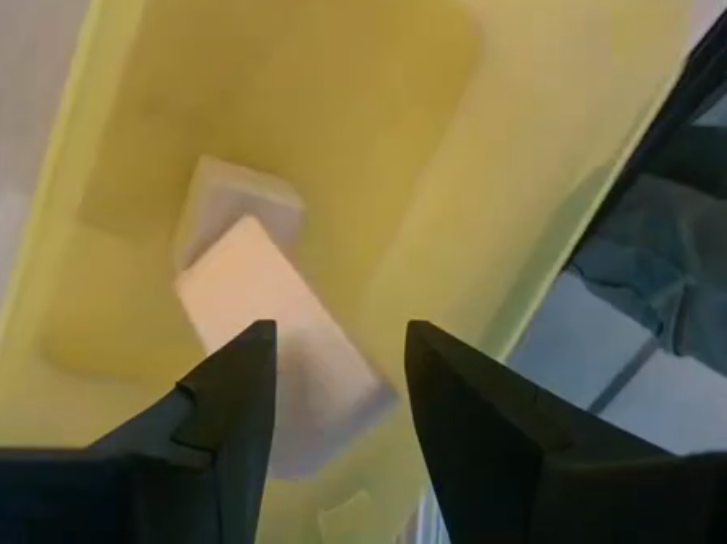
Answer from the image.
* **the yellow plastic tray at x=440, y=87 distance from lens:** 18.5cm
* **L/R offset from the fingertips to the yellow plastic tray:** 3.8cm to the right
* **up-down alignment to the yellow plastic tray, tool frame:** 4.8cm up
